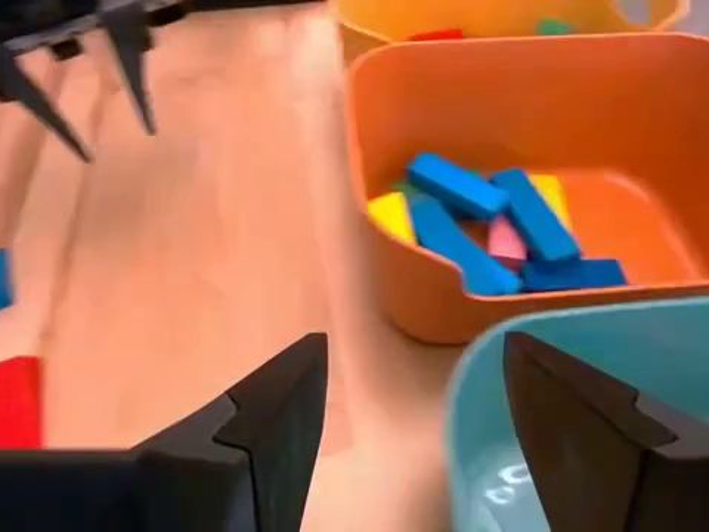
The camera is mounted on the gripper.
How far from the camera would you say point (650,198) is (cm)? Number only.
38.2

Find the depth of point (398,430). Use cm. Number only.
28.3

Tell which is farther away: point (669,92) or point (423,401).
point (669,92)

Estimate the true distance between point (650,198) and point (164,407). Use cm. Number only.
39.4

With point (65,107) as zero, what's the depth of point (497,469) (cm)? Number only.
-22.0

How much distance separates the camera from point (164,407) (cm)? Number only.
29.5

